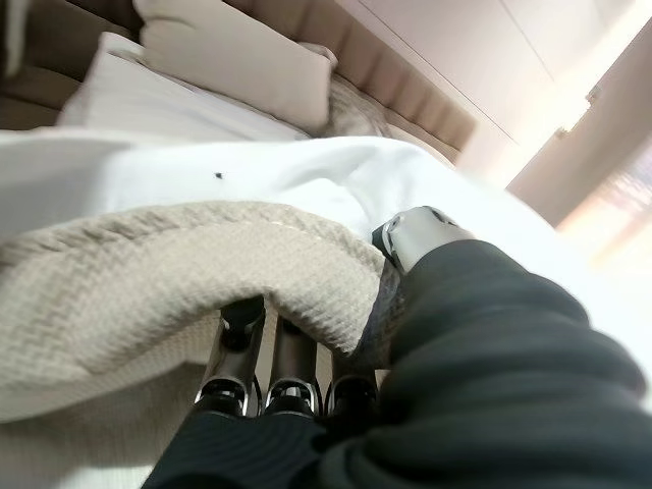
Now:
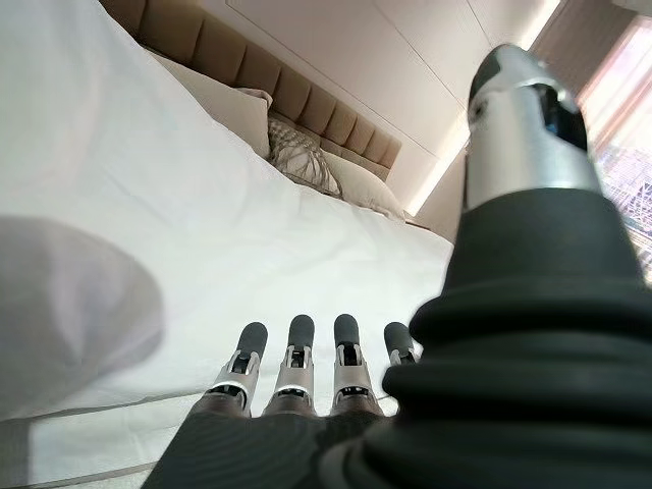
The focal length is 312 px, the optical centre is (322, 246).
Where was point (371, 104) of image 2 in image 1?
[449, 74]
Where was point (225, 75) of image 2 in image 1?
[286, 26]
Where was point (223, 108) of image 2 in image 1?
[279, 61]
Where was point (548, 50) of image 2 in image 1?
out of view
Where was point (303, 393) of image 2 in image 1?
on the gripper
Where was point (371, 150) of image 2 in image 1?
[441, 128]
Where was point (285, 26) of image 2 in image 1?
out of view
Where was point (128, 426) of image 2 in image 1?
out of view
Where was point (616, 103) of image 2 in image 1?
out of view
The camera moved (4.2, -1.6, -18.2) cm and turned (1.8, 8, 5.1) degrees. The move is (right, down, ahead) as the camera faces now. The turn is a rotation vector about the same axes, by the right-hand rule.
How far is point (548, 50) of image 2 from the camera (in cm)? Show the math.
Match in image 1: out of view, so can't triangulate
Depth ≈ 230.1 cm
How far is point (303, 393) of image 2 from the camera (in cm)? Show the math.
Match in image 1: it moves with the camera, so can't triangulate
Depth ≈ 9.9 cm
